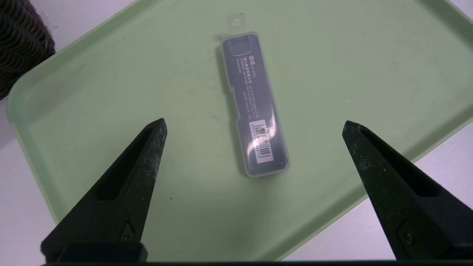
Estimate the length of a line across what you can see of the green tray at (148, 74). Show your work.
Physical span ≈ 38.4 cm
Opposite edges: (15, 130), (458, 130)
Apparent span = 458 − 15 = 443 px
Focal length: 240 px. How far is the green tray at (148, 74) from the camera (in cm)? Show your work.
Distance from the camera = focal length × physical span / apparent span = 240 × 38.4 / 443 = 20.8 cm
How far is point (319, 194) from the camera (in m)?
0.192
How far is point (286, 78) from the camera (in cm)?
21.5
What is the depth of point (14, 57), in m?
0.207
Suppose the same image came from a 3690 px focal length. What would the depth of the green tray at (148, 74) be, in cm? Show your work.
Distance from the camera = focal length × physical span / apparent span = 3690 × 38.4 / 443 = 319.9 cm
